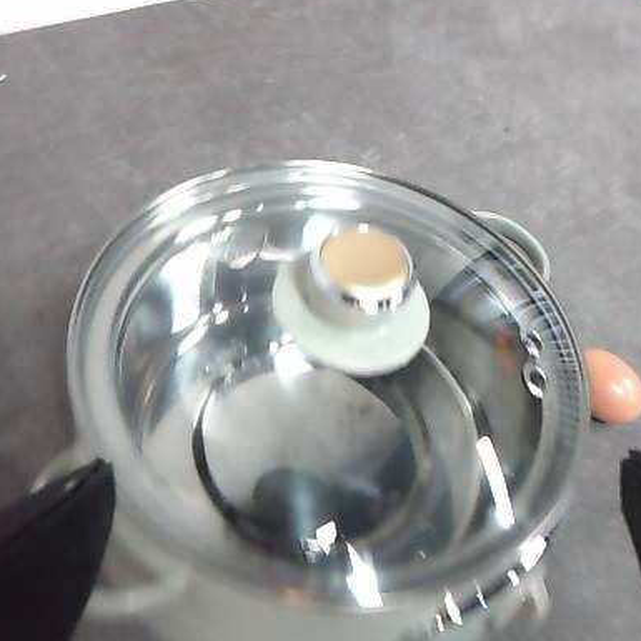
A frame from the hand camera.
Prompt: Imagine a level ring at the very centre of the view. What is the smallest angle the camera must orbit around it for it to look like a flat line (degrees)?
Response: 52°.

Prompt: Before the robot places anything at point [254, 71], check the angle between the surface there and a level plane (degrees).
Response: 0°.

